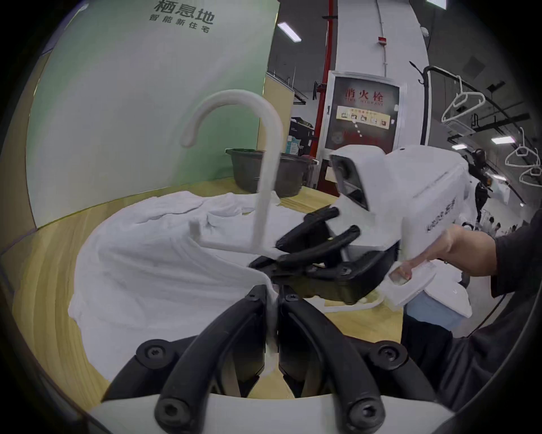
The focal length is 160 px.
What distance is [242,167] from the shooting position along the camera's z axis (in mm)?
565

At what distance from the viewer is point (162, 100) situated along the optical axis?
399 millimetres

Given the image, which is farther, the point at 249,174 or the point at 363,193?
the point at 249,174

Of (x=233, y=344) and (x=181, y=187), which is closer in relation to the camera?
(x=233, y=344)

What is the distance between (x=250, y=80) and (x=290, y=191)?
655 mm

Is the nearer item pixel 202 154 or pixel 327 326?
pixel 327 326

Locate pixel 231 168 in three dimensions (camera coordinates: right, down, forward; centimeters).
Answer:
(-21.0, -25.8, 80.0)

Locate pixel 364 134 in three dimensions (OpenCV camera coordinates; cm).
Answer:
(74.4, -66.2, 103.1)

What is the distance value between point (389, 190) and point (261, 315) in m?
0.11

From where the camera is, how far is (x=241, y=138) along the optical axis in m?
0.78

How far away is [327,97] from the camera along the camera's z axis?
3.551ft

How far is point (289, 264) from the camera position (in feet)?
0.37

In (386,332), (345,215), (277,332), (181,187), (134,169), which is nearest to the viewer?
(277,332)

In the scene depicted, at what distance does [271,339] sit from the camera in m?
0.08

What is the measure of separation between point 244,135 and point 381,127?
1.04 meters

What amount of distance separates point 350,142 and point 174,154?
123.7 cm

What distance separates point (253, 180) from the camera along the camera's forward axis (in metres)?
0.57

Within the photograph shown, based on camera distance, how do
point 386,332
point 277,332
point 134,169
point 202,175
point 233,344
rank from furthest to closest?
1. point 202,175
2. point 134,169
3. point 386,332
4. point 277,332
5. point 233,344

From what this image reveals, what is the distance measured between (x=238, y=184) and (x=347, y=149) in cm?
57.5

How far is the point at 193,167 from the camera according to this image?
63.3 cm

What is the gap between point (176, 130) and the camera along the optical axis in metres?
0.50

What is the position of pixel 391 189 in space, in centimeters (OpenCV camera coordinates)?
(7.9, -1.9, 8.6)
